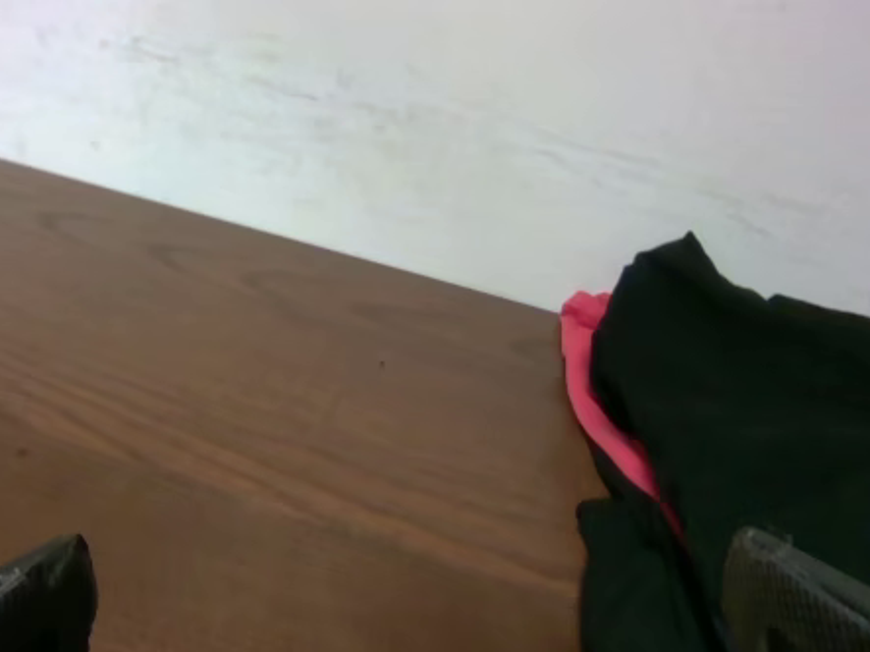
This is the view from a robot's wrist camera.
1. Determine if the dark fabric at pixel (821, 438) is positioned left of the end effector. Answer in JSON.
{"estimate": false}
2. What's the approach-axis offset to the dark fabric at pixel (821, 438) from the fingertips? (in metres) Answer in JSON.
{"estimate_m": 0.276}
